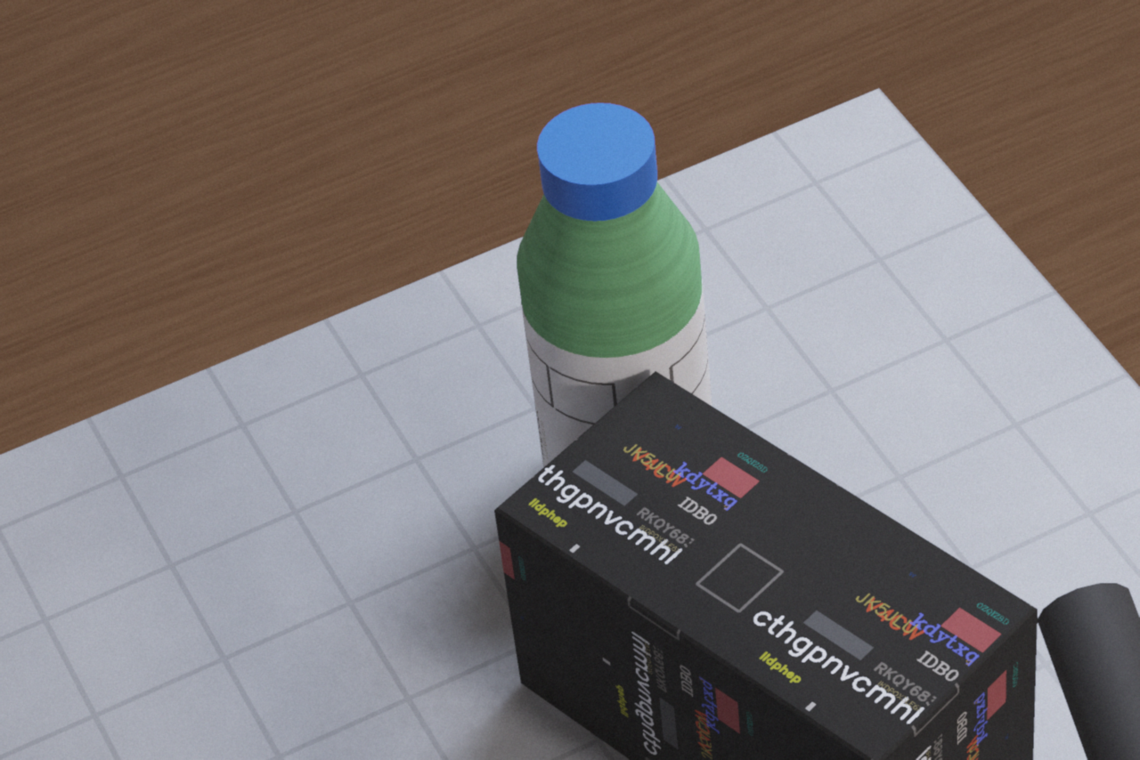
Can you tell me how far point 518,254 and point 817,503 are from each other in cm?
10.7

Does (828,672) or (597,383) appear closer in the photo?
(828,672)

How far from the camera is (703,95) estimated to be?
2053 mm

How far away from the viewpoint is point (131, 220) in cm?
202.2

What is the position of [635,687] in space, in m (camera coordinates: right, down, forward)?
(0.017, 0.079, 0.880)

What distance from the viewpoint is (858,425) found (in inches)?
38.69

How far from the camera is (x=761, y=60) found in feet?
6.792

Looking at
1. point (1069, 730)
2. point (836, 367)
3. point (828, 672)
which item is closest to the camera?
point (828, 672)

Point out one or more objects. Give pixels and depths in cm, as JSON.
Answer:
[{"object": "bottle", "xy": [606, 275], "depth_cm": 88.4}]

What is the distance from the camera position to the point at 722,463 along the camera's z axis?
87.9cm

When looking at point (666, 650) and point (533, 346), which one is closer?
point (666, 650)

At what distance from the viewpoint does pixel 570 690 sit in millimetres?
909

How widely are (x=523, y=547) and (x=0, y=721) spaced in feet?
0.537

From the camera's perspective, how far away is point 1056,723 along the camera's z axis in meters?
0.906

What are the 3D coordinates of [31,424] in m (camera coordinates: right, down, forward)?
(-0.302, 0.025, 1.918)

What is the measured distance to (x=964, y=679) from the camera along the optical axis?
827 millimetres

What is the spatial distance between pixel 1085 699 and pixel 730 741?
13.9cm

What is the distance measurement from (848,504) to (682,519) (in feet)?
0.138
